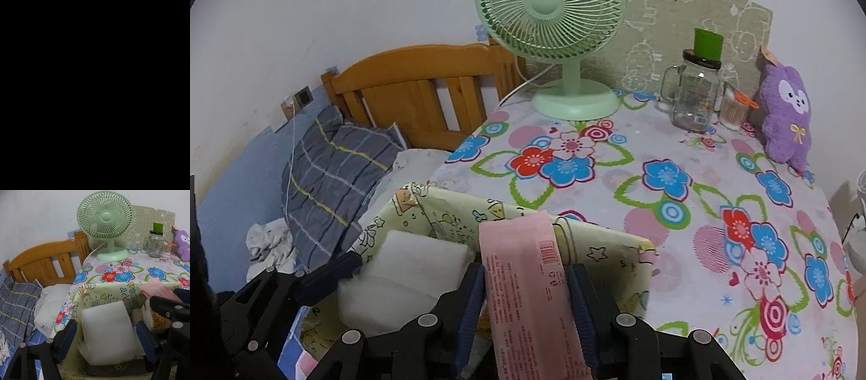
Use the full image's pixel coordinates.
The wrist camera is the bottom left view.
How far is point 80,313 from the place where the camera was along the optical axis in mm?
151

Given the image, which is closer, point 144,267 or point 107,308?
point 107,308

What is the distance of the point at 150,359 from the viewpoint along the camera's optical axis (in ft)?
0.17

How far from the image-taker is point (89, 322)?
134mm

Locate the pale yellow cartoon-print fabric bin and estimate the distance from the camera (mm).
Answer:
(113, 291), 171 mm

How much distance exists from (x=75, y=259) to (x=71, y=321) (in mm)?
620

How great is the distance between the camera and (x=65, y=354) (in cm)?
6.9

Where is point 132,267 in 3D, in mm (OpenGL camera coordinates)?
(152, 73, -387)

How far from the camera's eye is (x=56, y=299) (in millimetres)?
453

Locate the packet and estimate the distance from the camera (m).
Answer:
[157, 290], 0.112 m

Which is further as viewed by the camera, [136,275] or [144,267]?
[144,267]

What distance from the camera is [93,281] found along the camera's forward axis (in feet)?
1.16

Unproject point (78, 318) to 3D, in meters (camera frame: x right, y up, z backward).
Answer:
(-0.025, -0.048, -0.142)

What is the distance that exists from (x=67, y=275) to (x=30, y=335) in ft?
1.70

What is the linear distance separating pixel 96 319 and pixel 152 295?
8.1 centimetres

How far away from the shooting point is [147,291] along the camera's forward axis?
0.11 m

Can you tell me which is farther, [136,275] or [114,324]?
[136,275]

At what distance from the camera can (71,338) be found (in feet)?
0.29

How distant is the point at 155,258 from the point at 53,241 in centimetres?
64.0
